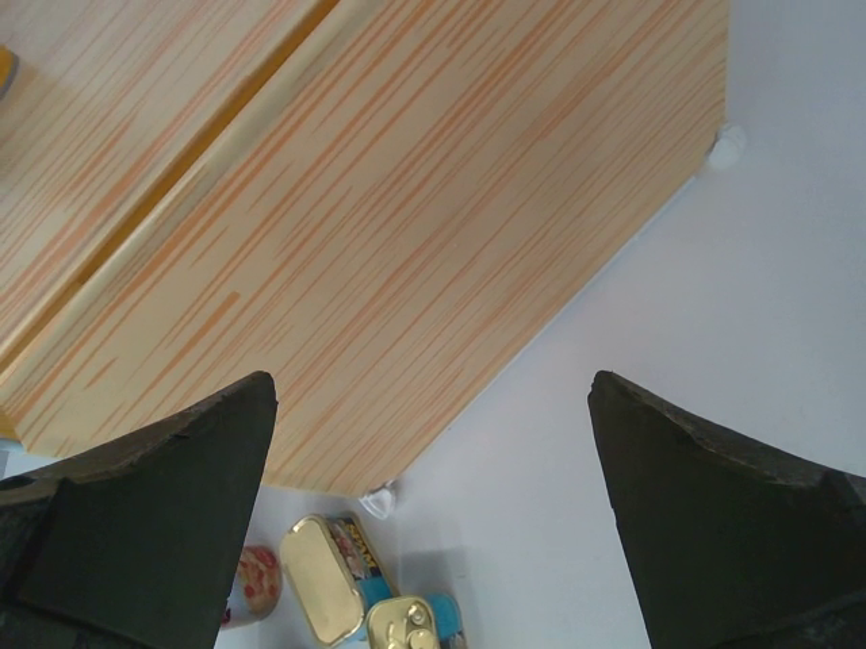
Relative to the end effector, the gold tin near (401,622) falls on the left.
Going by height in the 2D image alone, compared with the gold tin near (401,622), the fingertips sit higher.
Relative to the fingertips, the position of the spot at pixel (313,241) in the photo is higher.
